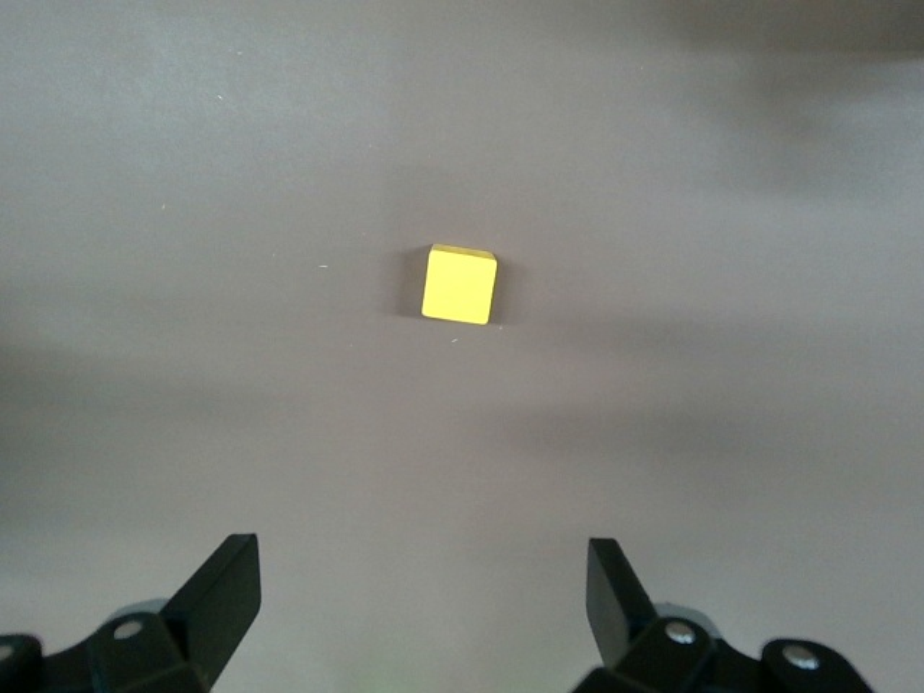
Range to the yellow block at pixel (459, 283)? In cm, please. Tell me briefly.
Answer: Depth: 40.7 cm.
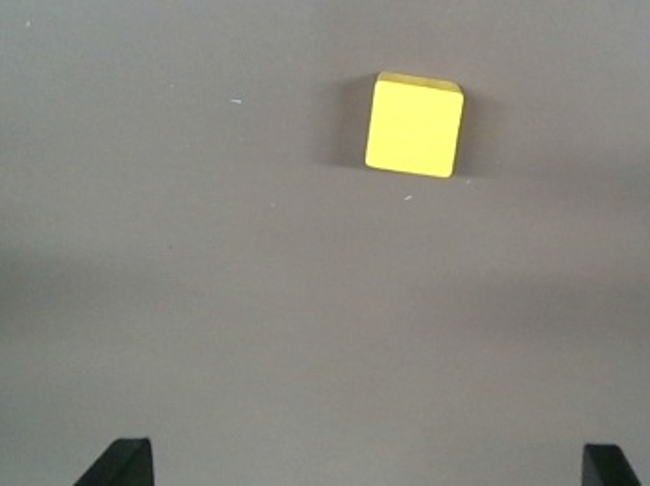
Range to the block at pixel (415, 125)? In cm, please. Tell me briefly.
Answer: Depth: 40.7 cm.
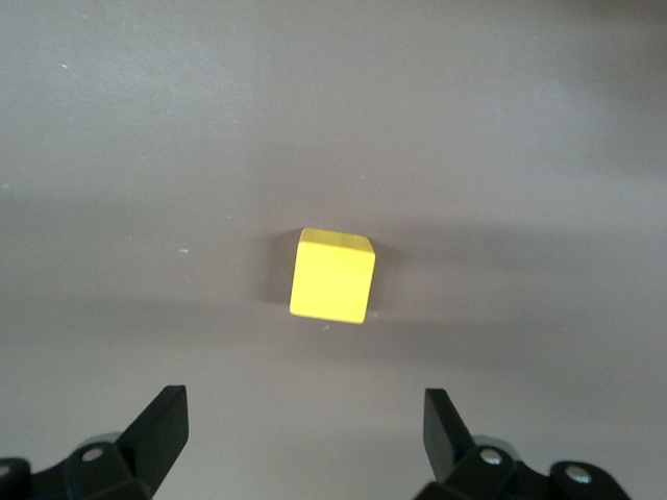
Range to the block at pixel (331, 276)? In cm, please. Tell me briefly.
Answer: Depth: 25.6 cm.
